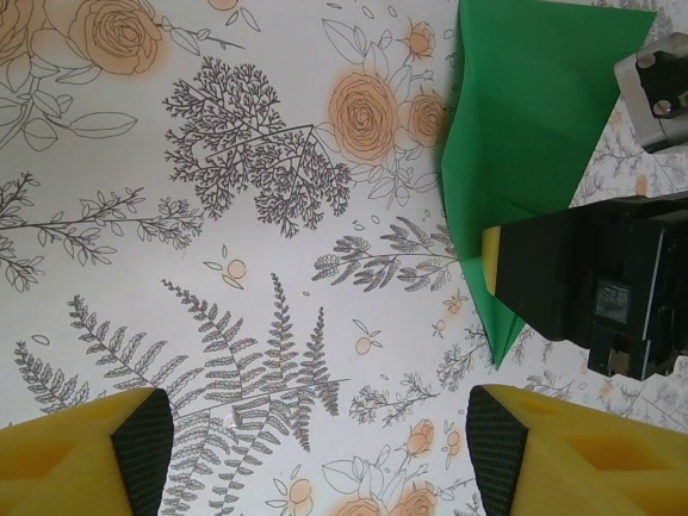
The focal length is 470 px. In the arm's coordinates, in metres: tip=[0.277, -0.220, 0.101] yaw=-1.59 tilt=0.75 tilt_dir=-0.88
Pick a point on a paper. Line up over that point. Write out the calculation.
Paper: at (521, 117)
Where the gripper would land: (177, 336)
Gap right in the image ≈ 0.177 m
Gap up in the image ≈ 0.097 m
Image right, in the arm's axes = (cos(yaw), sin(yaw)) = (cos(-1.59), sin(-1.59)) = (-0.019, -1.000)
Image up, in the arm's axes = (-sin(yaw), cos(yaw)) = (1.000, -0.019)
Move = gap right × image right + gap up × image up = 0.177 × (-0.019, -1.000) + 0.097 × (1.000, -0.019) = (0.094, -0.179) m
Goal = tip + move = (0.277, -0.220) + (0.094, -0.179) = (0.371, -0.399) m
Distance to move = √(0.094² + (-0.179)²) = 0.202 m
Already lined up (within 0.02 m)? 0.202 ≥ 0.02, so no
